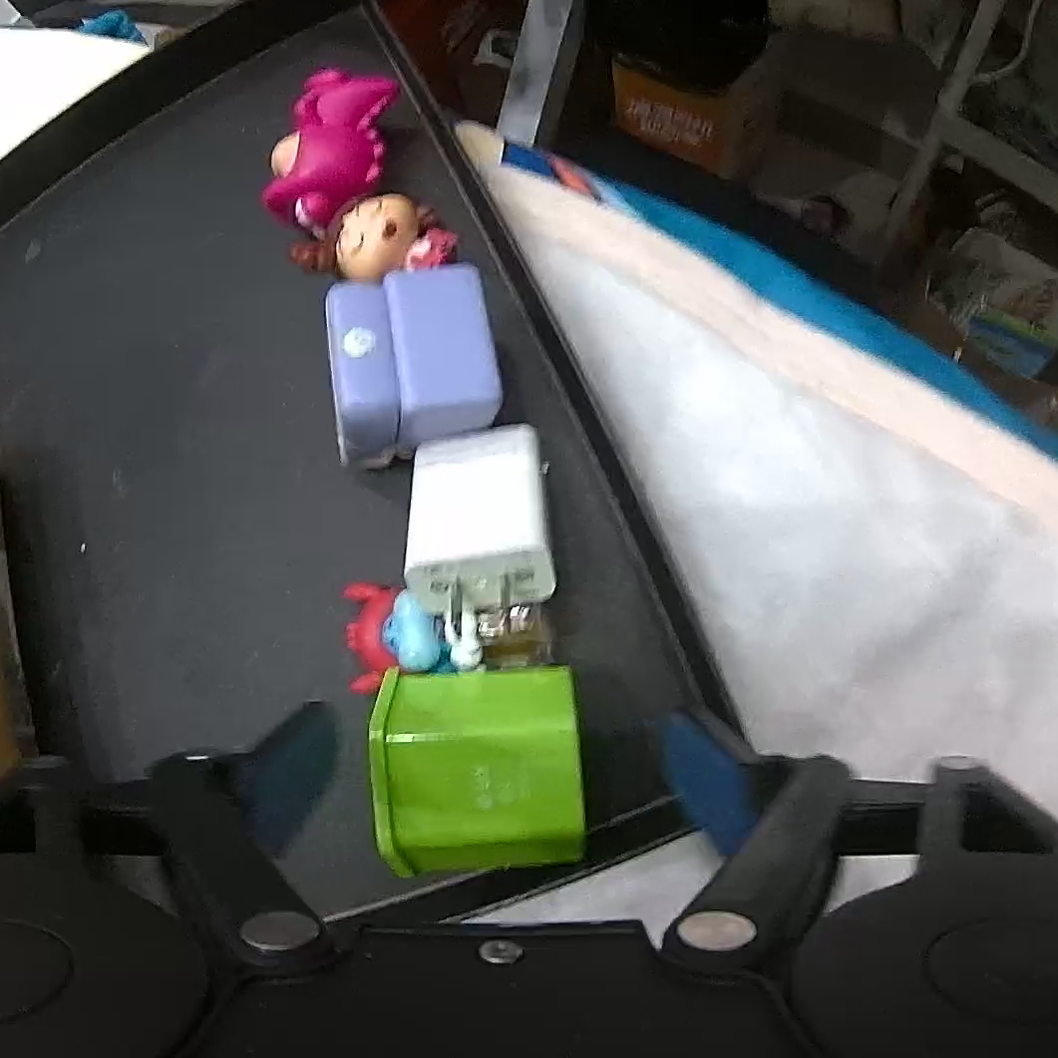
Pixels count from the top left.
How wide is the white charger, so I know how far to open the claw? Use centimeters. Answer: 3.5 cm
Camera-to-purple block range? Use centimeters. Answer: 18.4 cm
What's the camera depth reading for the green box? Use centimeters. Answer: 15.7 cm
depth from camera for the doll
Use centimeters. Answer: 20.5 cm
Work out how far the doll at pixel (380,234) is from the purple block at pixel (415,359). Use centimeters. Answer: 5.1 cm
